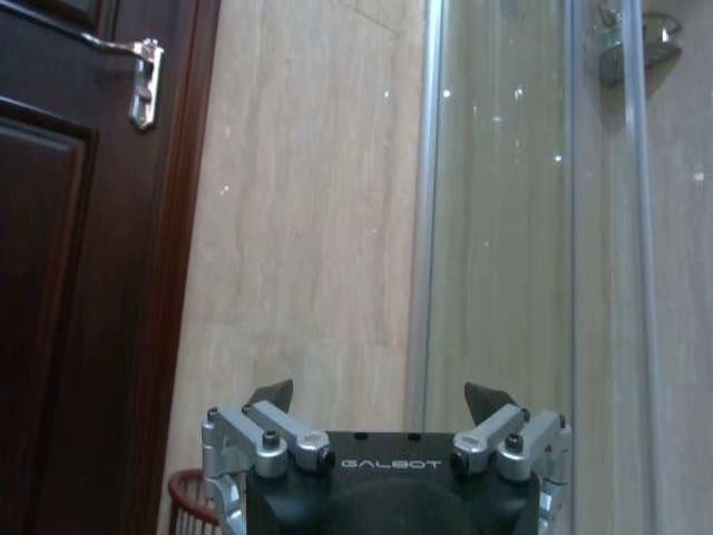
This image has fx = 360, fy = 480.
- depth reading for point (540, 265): 1120 mm
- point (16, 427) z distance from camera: 615 mm
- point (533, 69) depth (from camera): 1186 mm
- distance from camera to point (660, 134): 1222 mm
